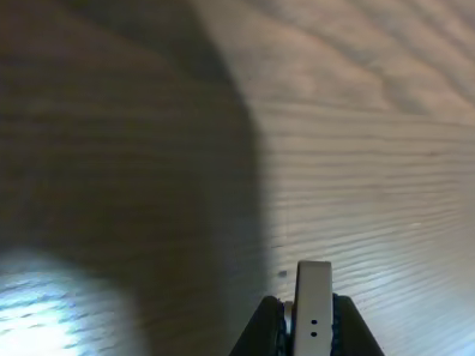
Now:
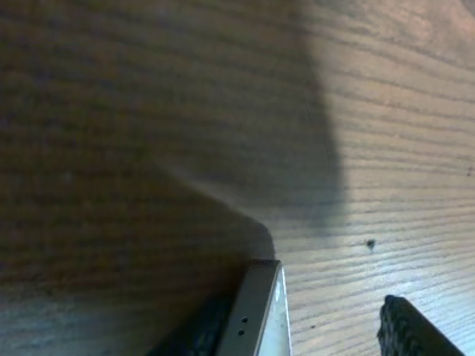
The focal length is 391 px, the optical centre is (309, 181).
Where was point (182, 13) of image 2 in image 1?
[62, 108]
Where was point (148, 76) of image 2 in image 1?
[34, 163]
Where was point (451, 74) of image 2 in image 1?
[344, 118]
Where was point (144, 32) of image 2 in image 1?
[26, 129]
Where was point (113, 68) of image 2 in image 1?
out of view
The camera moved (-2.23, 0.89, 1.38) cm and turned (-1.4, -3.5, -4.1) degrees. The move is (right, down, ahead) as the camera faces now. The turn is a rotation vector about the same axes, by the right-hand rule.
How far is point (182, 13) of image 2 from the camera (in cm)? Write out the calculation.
Match in image 1: (62, 108)
Lens distortion: small
With the camera's turn undone = (62, 108) rotated by (1.4, 3.5, 4.1) degrees = (99, 85)
Shift in x = 99 − 182 = -83 px
Pixels from centre = 99 − 309 = -210 px
Depth = (focal length × move right − pixels from centre × move ahead) / shift = (391 × (-2.23) − (-210) × 1.38) / (-83) = (-871.93 − (-289.8)) / (-83) = -582.13 / (-83) = 7.0 cm
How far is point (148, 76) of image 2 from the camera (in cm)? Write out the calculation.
Match in image 1: (34, 163)
Lens distortion: small
With the camera's turn undone = (34, 163) rotated by (1.4, 3.5, 4.1) degrees = (70, 136)
Shift in x = 70 − 148 = -78 px
Pixels from centre = 70 − 309 = -239 px
Depth = (focal length × move right − pixels from centre × move ahead) / shift = (391 × (-2.23) − (-239) × 1.38) / (-78) = (-871.93 − (-329.82)) / (-78) = -542.11 / (-78) = 7.0 cm
